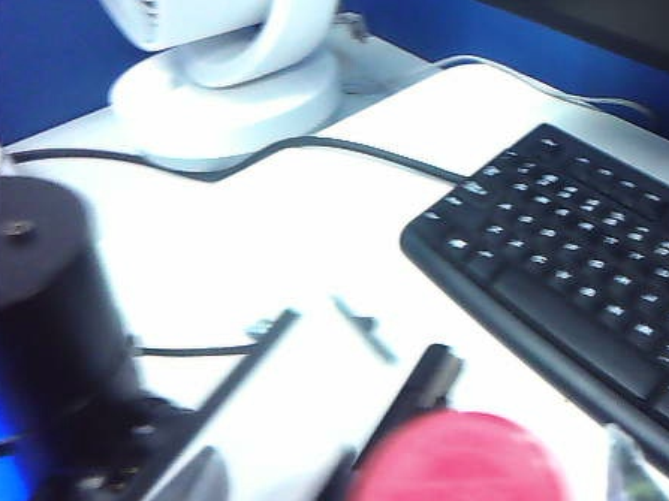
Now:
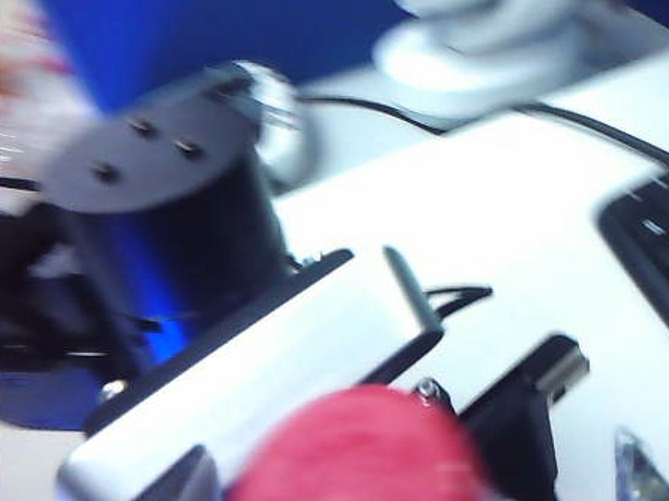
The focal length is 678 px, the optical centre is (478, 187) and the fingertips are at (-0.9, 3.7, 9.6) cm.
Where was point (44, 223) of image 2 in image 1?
out of view
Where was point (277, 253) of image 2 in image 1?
[127, 346]
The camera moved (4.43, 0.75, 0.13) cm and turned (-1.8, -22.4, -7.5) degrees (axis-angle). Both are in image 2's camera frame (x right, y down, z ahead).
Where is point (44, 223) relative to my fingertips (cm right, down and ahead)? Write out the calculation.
Match in image 1: out of view, so can't triangulate
Estimated depth ≈ 25.2 cm
Right of the camera = (x − centre x) × depth ÷ focal length = (44 − 478) × 25.2 ÷ 678 = -16.1 cm
Down from the camera = (y − centre y) × depth ÷ focal length = (223 − 187) × 25.2 ÷ 678 = 1.3 cm
Offset = (right, down, depth) − fingertips = (-16.1, 1.3, 25.2) − (-0.9, 3.7, 9.6) = (-15.2, -2.4, 15.6) cm
Between the fingers? no
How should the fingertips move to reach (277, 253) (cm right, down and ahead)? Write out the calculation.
Match in image 1: (127, 346)
Lens distortion: small
Without the rotation = (127, 346) rotated by (1.8, 22.4, 7.5) degrees = (406, 282)
Shift in x = 406 − 277 = 129 px
Pixels from centre = 406 − 478 = -72 px
Depth = (focal length × move right − pixels from centre × move ahead) ÷ shift = (678 × 4.43 − (-72) × 0.13) ÷ 129 = (3003.54 − (-9.36)) ÷ 129 = 3012.9 ÷ 129 = 23.4 cm
Right of the camera = (x − centre x) × depth ÷ focal length = (277 − 478) × 23.4 ÷ 678 = -6.9 cm
Down from the camera = (y − centre y) × depth ÷ focal length = (253 − 187) × 23.4 ÷ 678 = 2.3 cm
Offset = (right, down, depth) − fingertips = (-6.9, 2.3, 23.4) − (-0.9, 3.7, 9.6) = (-6.0, -1.4, 13.8) cm
Between the fingers? no
